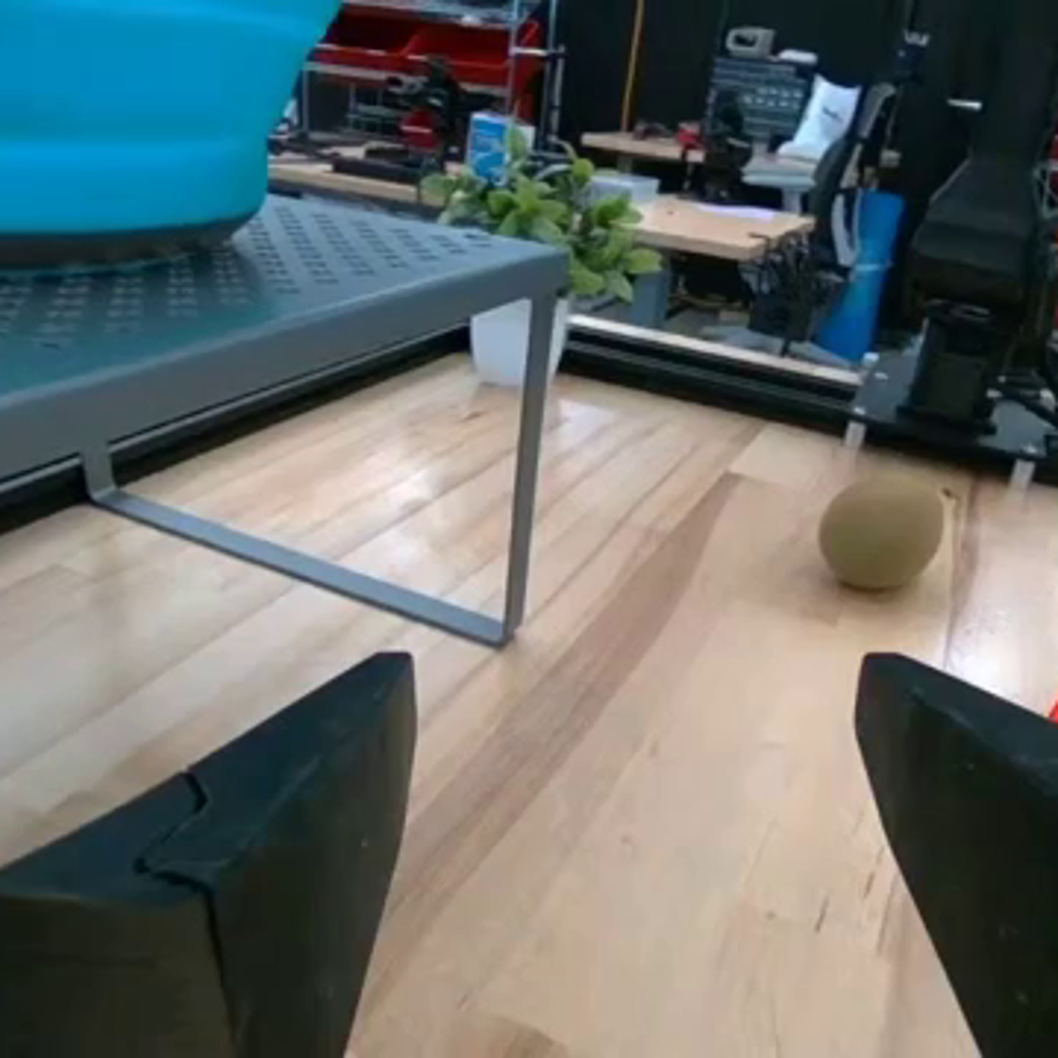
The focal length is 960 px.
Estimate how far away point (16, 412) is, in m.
0.146
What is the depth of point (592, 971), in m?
0.247
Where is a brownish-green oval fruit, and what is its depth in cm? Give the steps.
Location: (880, 533)
Edge pixels: (821, 531), (941, 531)
Apparent size = 941 - 821 = 120 px
Actual size ≈ 5.4 cm
Depth = focal length × actual size / apparent size = 960 × 5.4 / 120 = 43.2 cm
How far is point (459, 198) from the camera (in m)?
0.630
